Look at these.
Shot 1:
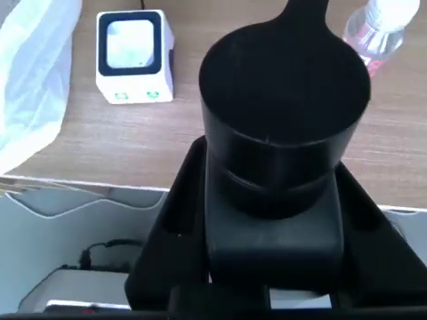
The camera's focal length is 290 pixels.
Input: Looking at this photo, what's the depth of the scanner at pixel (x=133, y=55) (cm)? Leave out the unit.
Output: 41.2
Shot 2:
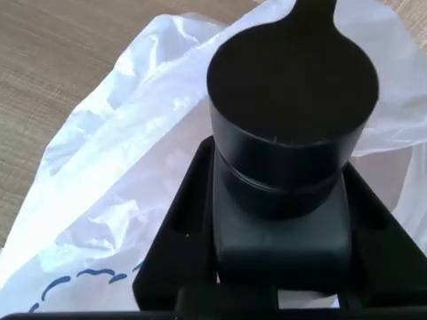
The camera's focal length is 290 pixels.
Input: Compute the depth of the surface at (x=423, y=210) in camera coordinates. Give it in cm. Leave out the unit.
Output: 21.9
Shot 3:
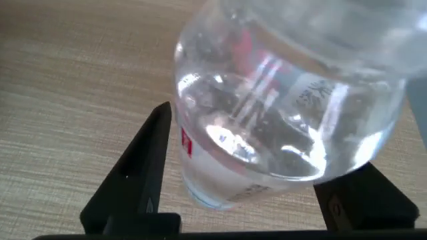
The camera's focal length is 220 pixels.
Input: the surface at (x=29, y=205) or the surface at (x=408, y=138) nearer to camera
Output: surface at (x=29, y=205)
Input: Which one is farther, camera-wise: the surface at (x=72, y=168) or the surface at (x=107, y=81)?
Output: surface at (x=107, y=81)
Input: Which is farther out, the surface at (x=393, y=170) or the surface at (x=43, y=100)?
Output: surface at (x=393, y=170)
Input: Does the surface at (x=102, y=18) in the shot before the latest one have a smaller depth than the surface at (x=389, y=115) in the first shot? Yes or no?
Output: yes
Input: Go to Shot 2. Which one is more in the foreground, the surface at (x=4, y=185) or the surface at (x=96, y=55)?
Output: surface at (x=4, y=185)
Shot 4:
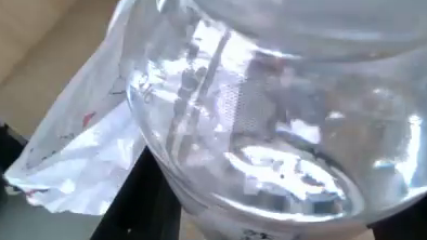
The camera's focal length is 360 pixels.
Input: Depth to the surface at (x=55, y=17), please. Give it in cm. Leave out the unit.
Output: 80.2
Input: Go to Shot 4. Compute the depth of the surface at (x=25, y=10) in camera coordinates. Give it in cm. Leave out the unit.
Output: 76.3
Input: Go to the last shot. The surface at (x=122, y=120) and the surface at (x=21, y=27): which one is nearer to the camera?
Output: surface at (x=122, y=120)
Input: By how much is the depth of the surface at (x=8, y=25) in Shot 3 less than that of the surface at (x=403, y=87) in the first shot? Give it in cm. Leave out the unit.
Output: 21.9
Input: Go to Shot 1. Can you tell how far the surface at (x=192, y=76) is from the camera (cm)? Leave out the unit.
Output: 45.5
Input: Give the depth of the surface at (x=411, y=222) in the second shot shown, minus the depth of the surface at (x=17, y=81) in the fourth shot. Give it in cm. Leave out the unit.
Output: -50.5
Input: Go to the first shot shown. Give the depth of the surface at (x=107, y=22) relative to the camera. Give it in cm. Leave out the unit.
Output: 41.9
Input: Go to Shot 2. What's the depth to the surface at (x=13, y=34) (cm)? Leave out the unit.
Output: 23.8
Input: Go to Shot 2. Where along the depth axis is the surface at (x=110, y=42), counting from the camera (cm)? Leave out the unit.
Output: 24.4
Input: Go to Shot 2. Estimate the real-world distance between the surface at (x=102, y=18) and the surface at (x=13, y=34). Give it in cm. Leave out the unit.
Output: 6.6
